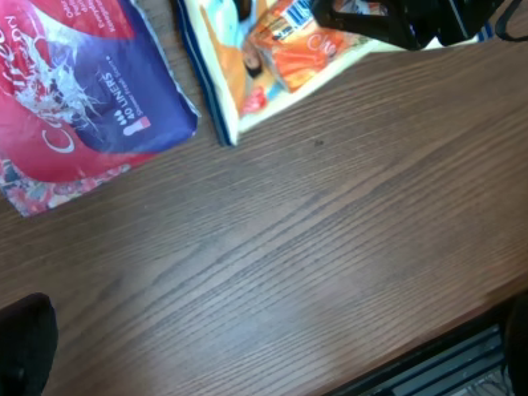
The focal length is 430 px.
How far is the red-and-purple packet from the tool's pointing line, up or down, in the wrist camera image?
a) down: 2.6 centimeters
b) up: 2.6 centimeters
b
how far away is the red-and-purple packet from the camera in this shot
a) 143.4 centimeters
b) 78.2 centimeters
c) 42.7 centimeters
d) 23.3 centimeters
d
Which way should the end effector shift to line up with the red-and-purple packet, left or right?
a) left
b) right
a
